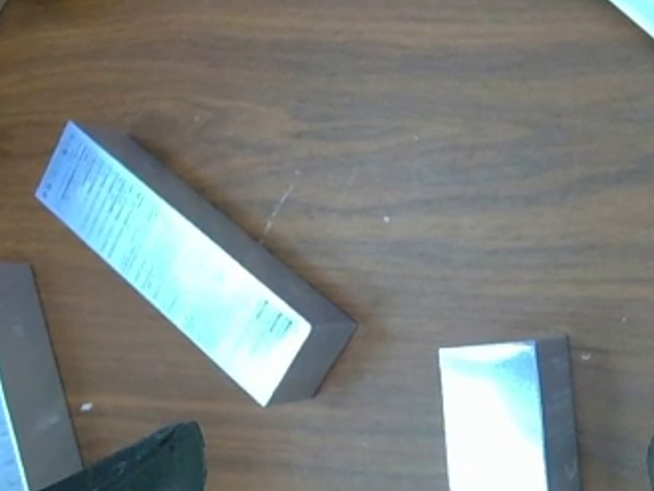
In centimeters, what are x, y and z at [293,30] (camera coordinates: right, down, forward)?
(-1.4, -9.8, 38.2)

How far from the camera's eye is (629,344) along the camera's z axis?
0.951ft

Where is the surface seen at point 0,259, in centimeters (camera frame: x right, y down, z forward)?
(-18.7, 1.0, 48.2)

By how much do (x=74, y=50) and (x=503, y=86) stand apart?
248 millimetres

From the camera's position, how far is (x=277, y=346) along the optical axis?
33.0cm

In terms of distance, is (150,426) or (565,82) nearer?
(565,82)

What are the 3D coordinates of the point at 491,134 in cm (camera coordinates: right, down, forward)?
(6.9, -4.6, 32.6)

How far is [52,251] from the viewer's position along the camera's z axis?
0.459m

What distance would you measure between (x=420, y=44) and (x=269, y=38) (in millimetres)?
80

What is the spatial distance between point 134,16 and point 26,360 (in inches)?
7.45

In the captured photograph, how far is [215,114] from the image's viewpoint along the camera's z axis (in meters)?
0.403

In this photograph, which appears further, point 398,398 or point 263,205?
point 263,205

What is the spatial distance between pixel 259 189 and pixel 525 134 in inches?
5.22

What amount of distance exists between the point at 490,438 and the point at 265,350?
107 mm

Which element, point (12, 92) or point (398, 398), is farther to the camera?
point (12, 92)

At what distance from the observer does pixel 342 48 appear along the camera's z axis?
0.367m

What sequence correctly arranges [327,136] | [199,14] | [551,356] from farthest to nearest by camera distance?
[199,14], [327,136], [551,356]

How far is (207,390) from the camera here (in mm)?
397

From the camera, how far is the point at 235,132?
39.6 centimetres

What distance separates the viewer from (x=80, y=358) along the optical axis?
0.444 m

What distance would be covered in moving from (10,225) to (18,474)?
14.6 centimetres

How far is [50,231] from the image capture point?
46.1cm

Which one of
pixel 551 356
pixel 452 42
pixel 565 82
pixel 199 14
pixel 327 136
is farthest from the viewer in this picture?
pixel 199 14
